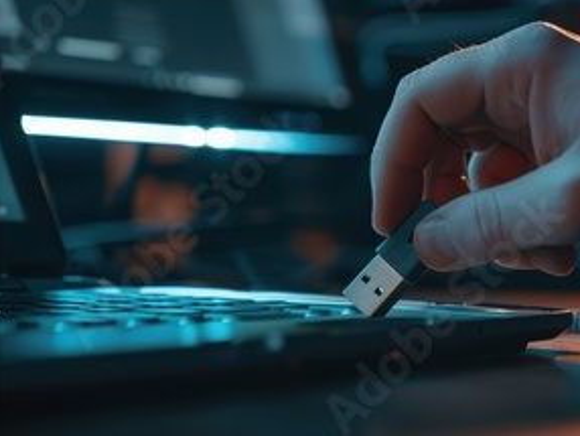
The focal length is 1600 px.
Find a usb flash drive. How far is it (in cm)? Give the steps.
Position in the image: (390, 268)
Endpoints: (364, 313), (430, 201)
Apparent span = sqrt((430 - 364)**2 + (313 - 201)**2) = 130 px
Real span ~ 4.3 cm
Distance from the camera = focal length * real span / apparent span = 1600 * 4.3 / 130 = 52.9 cm
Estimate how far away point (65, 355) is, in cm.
41.1
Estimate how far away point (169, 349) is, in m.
0.432
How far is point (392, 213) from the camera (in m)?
0.545
